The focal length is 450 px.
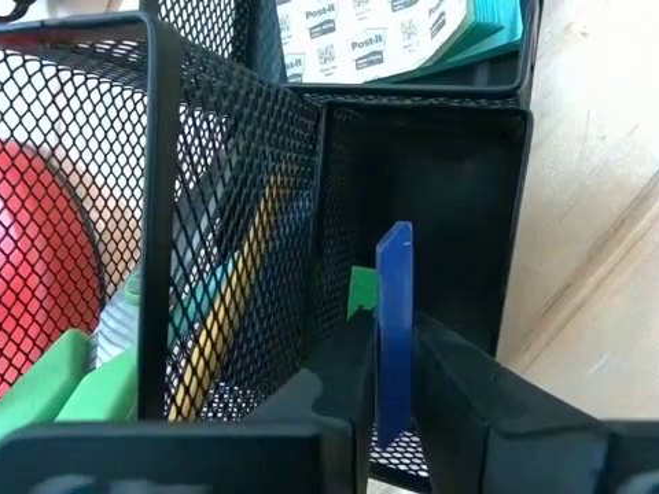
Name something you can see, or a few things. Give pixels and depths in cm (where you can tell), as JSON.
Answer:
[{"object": "sticky-note block", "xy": [372, 33], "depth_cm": 14.1}, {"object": "yellow pencil", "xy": [235, 297]}]

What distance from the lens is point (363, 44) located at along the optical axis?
143 millimetres

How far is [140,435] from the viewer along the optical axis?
0.04 meters

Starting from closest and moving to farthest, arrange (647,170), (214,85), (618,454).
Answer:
(618,454) < (214,85) < (647,170)

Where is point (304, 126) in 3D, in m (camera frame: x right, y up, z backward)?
(-0.007, 0.033, -0.122)

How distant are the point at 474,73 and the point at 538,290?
0.07 meters

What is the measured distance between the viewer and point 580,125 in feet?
0.43

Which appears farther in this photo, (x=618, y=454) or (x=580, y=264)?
(x=580, y=264)

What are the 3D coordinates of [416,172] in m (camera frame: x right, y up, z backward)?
(0.029, 0.025, -0.149)

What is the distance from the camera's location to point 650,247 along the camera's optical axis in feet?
0.41

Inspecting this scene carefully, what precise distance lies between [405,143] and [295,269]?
59mm

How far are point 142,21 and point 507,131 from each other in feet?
0.35

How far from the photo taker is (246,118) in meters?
0.10

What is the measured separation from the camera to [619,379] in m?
0.13

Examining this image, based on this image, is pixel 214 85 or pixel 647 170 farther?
pixel 647 170

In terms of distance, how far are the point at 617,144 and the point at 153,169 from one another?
0.13 meters

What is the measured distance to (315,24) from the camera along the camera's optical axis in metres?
0.15

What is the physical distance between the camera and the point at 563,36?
130 mm
